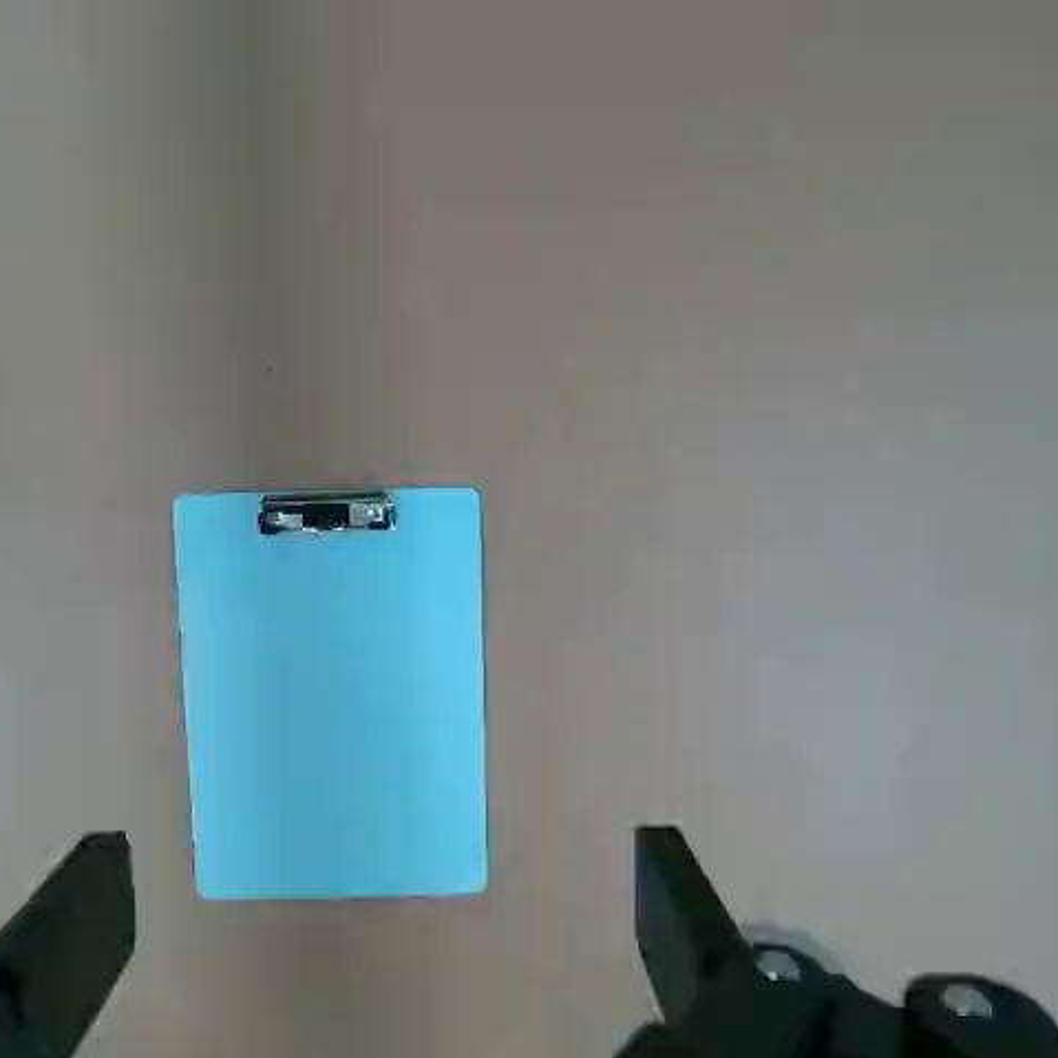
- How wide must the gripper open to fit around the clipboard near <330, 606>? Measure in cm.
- 22.1 centimeters
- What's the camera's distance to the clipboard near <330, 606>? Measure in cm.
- 62.8 centimeters
